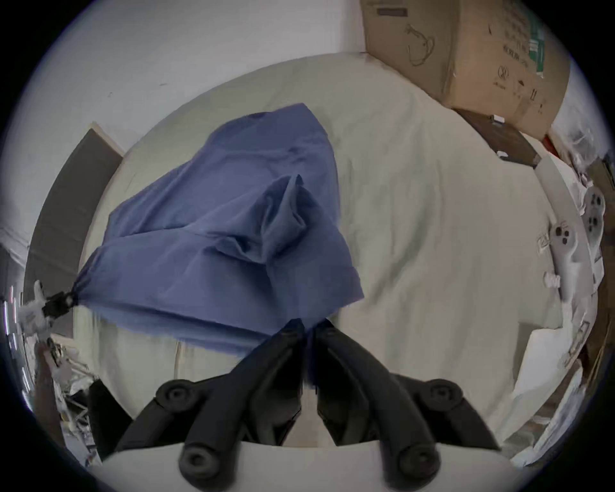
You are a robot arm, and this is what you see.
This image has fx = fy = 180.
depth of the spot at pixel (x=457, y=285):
13.1 centimetres
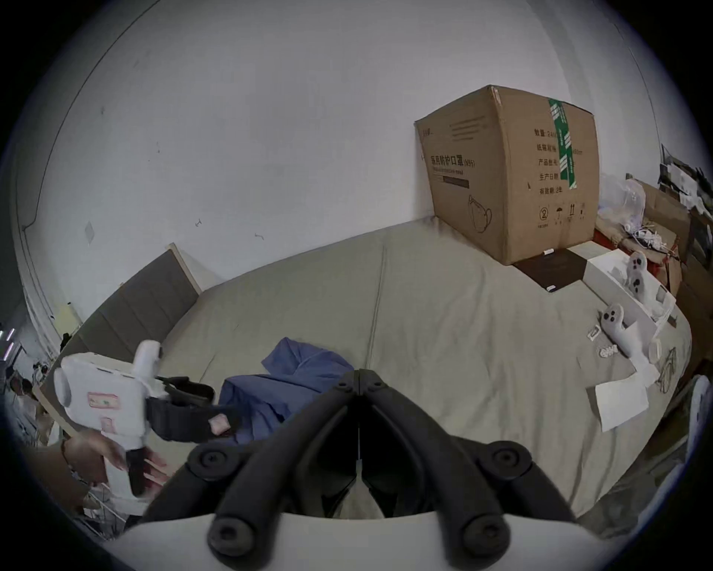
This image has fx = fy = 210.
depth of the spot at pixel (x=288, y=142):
80.2 centimetres
